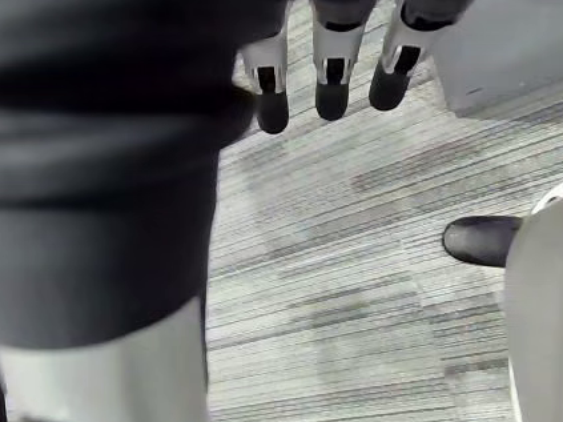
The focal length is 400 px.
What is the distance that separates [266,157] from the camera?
743 mm

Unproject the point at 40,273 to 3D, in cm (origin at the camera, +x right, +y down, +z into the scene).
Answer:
(-3.2, 0.8, 5.5)

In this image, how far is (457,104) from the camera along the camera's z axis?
0.584 meters

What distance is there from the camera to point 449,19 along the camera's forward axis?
0.357 feet

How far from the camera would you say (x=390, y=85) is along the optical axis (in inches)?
6.45

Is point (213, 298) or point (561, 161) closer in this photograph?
point (561, 161)

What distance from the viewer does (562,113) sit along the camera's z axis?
539 millimetres

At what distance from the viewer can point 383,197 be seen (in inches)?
25.30

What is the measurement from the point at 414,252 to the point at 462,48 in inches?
11.74

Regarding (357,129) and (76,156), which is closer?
(76,156)

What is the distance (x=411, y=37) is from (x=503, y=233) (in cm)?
50.8

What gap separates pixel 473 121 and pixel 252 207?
1.292ft

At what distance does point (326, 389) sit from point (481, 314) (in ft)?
0.891

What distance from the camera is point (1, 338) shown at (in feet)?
0.198

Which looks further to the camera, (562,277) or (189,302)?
(562,277)

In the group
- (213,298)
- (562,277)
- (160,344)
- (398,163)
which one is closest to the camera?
(160,344)

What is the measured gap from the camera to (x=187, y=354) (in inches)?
2.77

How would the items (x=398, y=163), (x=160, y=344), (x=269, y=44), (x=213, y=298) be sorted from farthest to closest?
(x=213, y=298) → (x=398, y=163) → (x=269, y=44) → (x=160, y=344)

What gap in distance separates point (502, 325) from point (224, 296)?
462 mm

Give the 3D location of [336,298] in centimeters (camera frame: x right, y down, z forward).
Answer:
(9.0, 14.4, 67.3)

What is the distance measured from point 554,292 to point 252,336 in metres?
0.619

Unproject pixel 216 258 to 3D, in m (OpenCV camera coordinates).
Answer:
(-0.126, 0.092, 0.785)

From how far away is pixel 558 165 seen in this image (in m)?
0.540
